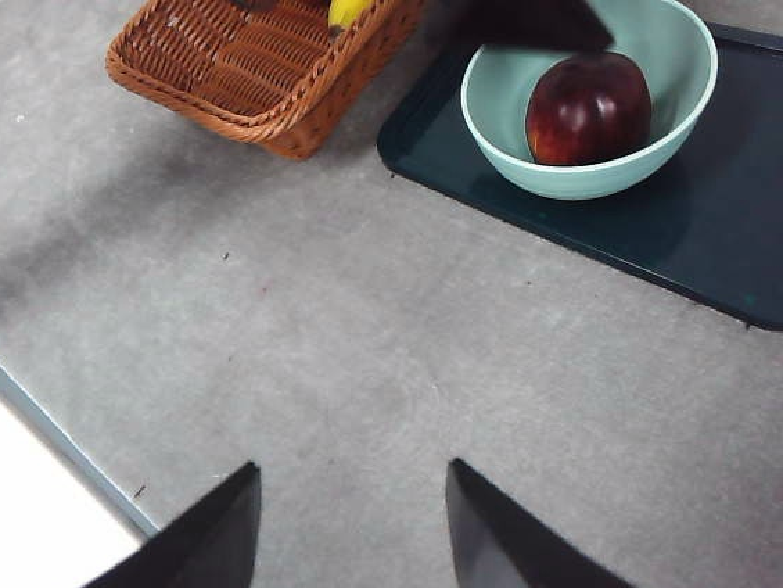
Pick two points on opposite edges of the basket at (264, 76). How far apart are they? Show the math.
Actual size ≈ 17.6 cm
Edge pixels: (114, 79), (369, 79)
Size in the image = 369 - 114 = 255 px
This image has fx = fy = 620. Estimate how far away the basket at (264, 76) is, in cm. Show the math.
Depth = focal length × actual size / size in the image = 620 × 17.6 / 255 = 42.8 cm
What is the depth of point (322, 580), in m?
0.307
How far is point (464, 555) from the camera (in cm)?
10.6
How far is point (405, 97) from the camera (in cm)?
42.0
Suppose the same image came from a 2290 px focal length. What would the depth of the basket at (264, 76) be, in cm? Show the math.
Depth = focal length × actual size / size in the image = 2290 × 17.6 / 255 = 158.1 cm
